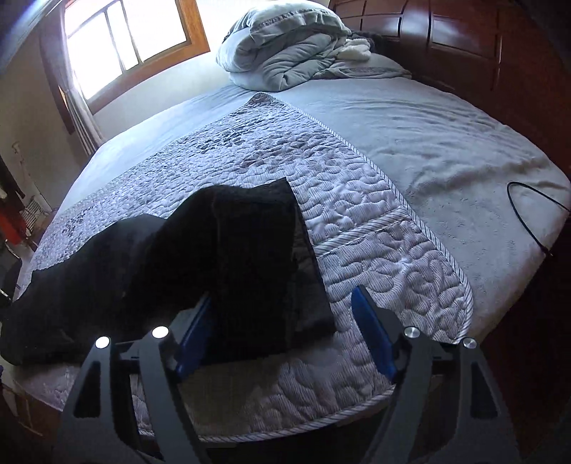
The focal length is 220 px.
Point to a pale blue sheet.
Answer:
(428, 118)

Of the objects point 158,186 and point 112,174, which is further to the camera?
point 112,174

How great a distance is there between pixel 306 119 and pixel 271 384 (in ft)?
1.572

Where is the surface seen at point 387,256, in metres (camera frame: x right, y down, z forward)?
(0.095, 0.013, 0.201)

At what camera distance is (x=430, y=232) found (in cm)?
20.9

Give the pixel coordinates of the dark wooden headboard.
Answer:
[463,39]

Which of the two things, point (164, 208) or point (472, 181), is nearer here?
point (472, 181)

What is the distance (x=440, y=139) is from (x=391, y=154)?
145 millimetres

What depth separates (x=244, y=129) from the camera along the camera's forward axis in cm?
46.9

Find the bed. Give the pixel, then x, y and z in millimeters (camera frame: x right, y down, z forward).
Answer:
(410, 118), at (267, -276, 381)

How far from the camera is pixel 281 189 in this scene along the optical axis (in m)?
0.267

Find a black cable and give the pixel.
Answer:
(517, 212)

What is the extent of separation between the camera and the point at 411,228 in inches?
8.46

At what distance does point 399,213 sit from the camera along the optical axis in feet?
0.746

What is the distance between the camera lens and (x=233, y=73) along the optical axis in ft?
2.681

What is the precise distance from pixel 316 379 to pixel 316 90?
0.734 metres

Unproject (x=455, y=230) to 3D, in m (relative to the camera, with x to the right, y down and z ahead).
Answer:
(0.194, -0.015, 0.205)

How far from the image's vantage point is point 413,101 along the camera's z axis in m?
0.445

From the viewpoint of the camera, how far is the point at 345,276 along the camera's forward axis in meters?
0.196

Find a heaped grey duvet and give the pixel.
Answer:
(286, 46)

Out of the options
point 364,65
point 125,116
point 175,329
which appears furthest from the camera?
point 125,116

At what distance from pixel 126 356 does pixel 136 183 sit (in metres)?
0.567
